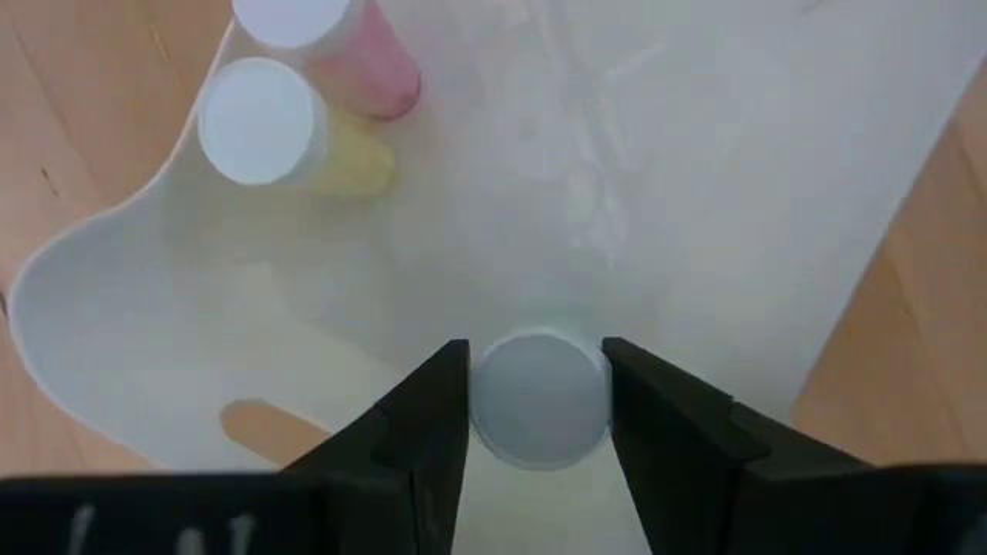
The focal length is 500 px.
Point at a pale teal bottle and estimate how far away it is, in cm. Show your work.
Location: (535, 400)
Endpoints: (540, 327), (540, 469)
Size in the image = 469 − 327 = 142 px
Actual size ≈ 2.6 cm
Depth = focal length × actual size / size in the image = 500 × 2.6 / 142 = 9.2 cm
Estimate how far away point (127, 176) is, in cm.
17.4
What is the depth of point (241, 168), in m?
0.103
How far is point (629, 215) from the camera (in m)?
0.160
